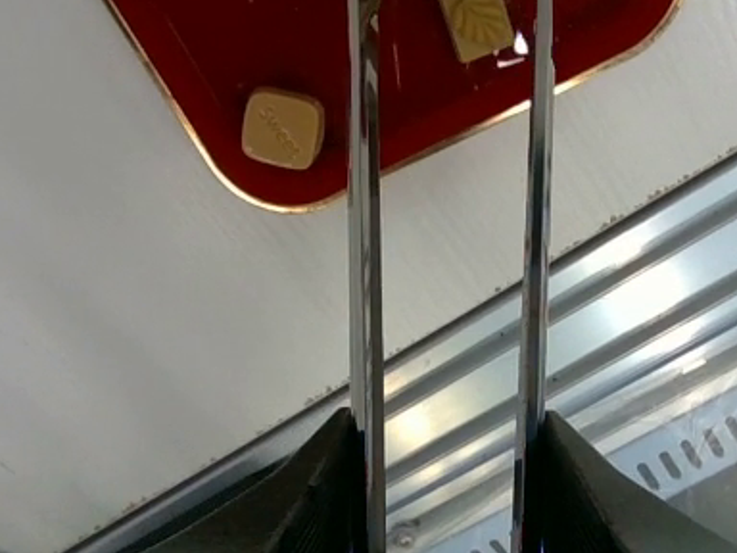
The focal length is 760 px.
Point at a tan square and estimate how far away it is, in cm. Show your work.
Pixel: (475, 10)
Endpoints: (450, 27), (505, 10)
Apparent size = sqrt((505 - 450)^2 + (27 - 10)^2) = 58 px
True size: about 1.8 cm
Distance = focal length * true size / apparent size = 760 * 1.8 / 58 = 23.6 cm
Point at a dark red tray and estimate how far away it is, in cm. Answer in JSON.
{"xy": [233, 12], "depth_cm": 24.4}
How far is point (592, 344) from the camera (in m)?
0.31
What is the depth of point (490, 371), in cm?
31.5
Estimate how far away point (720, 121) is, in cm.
27.0
